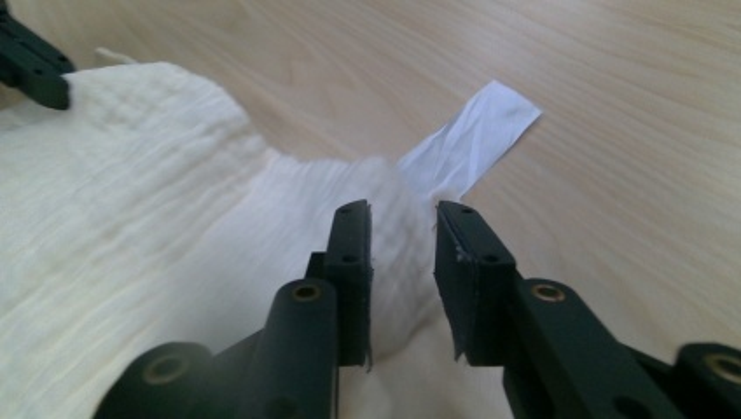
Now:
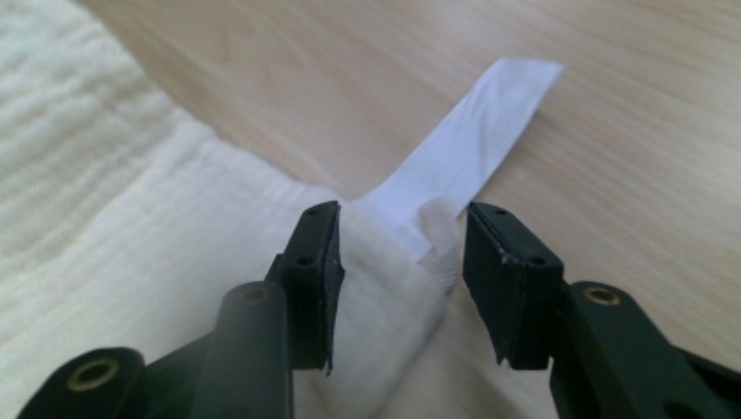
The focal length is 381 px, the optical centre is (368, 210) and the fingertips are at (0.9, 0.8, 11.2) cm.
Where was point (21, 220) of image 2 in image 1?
[157, 230]
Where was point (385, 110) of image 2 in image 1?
[422, 119]
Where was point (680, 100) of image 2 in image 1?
[682, 105]
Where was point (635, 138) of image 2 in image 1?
[637, 137]
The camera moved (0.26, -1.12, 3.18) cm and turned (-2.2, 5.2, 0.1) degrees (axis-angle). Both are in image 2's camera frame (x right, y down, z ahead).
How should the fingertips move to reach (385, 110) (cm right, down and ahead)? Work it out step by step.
In image 1: (422, 119)
Lens distortion: small
Corrected for the turn = (422, 119) rotated by (2.2, -5.2, -0.1) degrees = (387, 104)
Parallax in y = 104 - 110 = -6 px, too small to triangulate
Depth ≈ 15.4 cm
Right of the camera = (x - centre x) · depth / focal length = (385 - 368) · 15.4 / 381 = 0.7 cm
Down from the camera = (y - centre y) · depth / focal length = (110 - 210) · 15.4 / 381 = -4.0 cm
Offset = (right, down, depth) - fingertips = (0.7, -4.0, 15.4) - (0.9, 0.8, 11.2) = (-0.2, -4.8, 4.2) cm
Between the fingers? no
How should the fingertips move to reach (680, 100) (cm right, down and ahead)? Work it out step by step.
In image 1: (682, 105)
Lens distortion: small
Corrected for the turn = (682, 105) rotated by (2.2, -5.2, -0.1) degrees = (631, 96)
Parallax in x = 631 - 680 = -49 px
Pixels from centre = 631 - 368 = 263 px
Depth = (focal length · move right - pixels from centre · move ahead) / parallax = (381 · 0.26 - 263 · 3.18) / (-49) = (99.06 - 836.34) / (-49) = -737.28 / (-49) = 15.0 cm
Right of the camera = (x - centre x) · depth / focal length = (680 - 368) · 15.0 / 381 = 12.3 cm
Down from the camera = (y - centre y) · depth / focal length = (100 - 210) · 15.0 / 381 = -4.3 cm
Offset = (right, down, depth) - fingertips = (12.3, -4.3, 15.0) - (0.9, 0.8, 11.2) = (11.4, -5.1, 3.8) cm
Between the fingers? no
